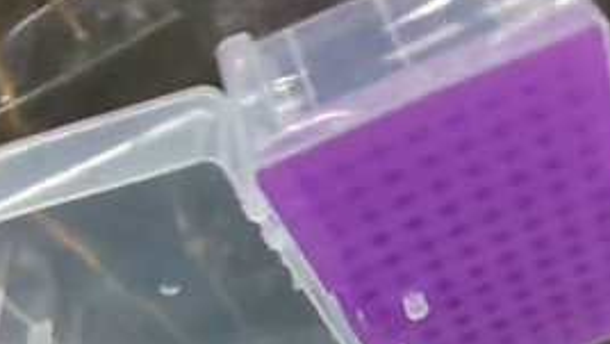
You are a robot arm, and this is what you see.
Q1. Compute the depth of the spot at (570, 96) in camera coordinates. Answer in inches.
A1. 8.8 inches

Q2. Need depth of the spot at (135, 51) from the camera. Answer in inches.
A2. 9.7 inches

Q3. how far is the spot at (570, 96) from the spot at (556, 7) in real life
Answer in inches.
A3. 0.8 inches

Q4. Check whether the distance from the camera to the spot at (556, 7) exceeds 6.7 inches. (Y/N)
A4. Y

Q5. Measure the spot at (135, 51) to the spot at (533, 89), straight line. Answer in inches.
A5. 3.6 inches

Q6. From the camera's point of view, which is nearer: the spot at (533, 89) or the spot at (92, 101)?
A6. The spot at (533, 89)

Q7. What is the distance between the camera and the spot at (194, 108), in inches?
A7. 9.2 inches

